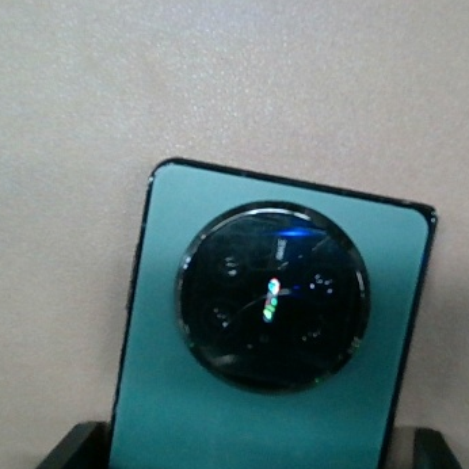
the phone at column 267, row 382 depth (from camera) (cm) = 12.5
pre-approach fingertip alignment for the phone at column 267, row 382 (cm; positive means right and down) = (0.3, -3.2)
